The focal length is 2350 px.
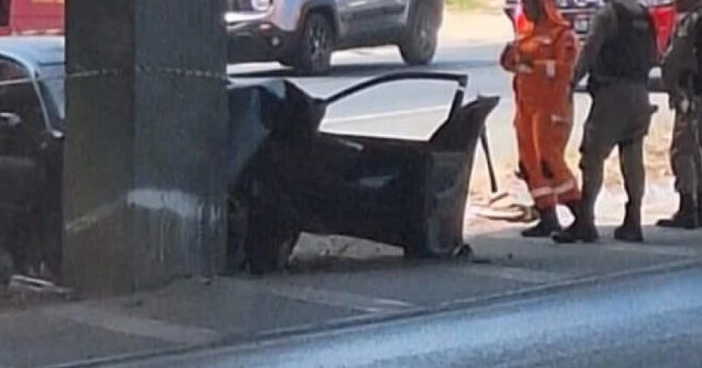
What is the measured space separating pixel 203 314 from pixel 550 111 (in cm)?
378

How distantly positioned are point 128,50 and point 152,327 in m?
1.95

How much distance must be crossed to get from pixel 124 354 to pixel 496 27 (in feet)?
90.9

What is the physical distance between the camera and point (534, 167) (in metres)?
16.0

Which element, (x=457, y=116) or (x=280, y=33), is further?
(x=280, y=33)

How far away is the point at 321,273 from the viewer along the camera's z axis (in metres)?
14.6

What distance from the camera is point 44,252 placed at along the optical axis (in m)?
13.9

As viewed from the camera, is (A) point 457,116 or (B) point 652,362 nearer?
(B) point 652,362

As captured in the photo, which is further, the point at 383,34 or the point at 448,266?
the point at 383,34

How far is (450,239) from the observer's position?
1500cm

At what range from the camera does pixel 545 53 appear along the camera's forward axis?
1571 cm

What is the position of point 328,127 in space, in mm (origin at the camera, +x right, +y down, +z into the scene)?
(-211, -542, 22324)

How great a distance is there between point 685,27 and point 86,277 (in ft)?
15.4

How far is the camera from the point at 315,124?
46.9 ft

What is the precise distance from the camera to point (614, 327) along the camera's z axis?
40.4 feet

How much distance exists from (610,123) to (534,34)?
0.80 metres

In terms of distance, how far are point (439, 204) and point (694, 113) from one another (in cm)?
242

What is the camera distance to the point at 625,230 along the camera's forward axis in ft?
52.3

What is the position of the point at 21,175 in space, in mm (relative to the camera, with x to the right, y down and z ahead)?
(-1935, -49, 13753)

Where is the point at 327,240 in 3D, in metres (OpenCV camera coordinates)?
(-0.16, 0.39, 15.97)

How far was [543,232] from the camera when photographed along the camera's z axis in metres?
16.1

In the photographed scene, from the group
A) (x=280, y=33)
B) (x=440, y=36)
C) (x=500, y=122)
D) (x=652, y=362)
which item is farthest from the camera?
(x=440, y=36)

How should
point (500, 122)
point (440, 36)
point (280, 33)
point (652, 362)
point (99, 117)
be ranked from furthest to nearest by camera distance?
point (440, 36), point (280, 33), point (500, 122), point (99, 117), point (652, 362)
